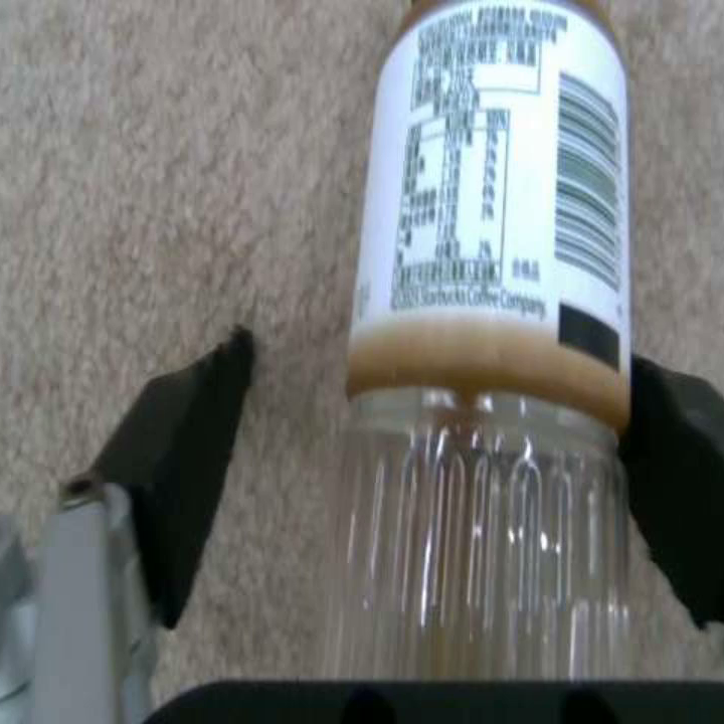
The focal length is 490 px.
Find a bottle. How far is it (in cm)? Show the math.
Pixel: (479, 544)
Opposite edges: (350, 338), (629, 341)
Size in the image = sqrt((629 - 350)^2 + (341 - 338)^2) = 279 px
Actual size: about 4.5 cm
Distance = focal length * actual size / size in the image = 490 * 4.5 / 279 = 7.9 cm
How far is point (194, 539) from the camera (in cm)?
9.1
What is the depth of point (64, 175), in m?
0.126
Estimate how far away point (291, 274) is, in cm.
12.2
